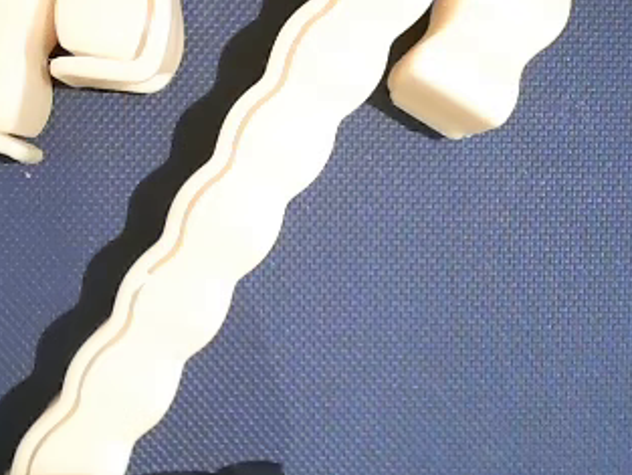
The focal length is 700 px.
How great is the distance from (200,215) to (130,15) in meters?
0.03

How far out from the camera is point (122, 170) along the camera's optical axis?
0.09 m

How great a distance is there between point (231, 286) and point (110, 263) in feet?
0.06

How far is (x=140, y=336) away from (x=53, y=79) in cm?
3.7

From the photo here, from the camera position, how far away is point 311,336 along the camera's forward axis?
0.332ft

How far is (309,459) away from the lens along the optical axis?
101 millimetres

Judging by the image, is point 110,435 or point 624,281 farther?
point 624,281

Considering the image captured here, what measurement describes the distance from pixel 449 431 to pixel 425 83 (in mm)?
50

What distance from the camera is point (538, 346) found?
0.11 meters

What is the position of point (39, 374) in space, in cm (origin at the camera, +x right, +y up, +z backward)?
(-3.7, -1.8, -8.9)

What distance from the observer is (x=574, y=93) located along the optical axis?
0.363 ft

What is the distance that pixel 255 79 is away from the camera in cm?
9.6

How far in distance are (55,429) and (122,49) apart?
1.84 inches

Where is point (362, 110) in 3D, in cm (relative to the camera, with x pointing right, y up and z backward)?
(0.6, 1.8, -10.3)

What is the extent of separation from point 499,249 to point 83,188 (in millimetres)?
60

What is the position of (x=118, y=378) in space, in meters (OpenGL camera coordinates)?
(-0.024, -0.017, -0.081)

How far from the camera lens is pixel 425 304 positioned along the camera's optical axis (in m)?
0.10

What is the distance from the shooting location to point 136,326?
0.08 metres

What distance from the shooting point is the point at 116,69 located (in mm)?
84
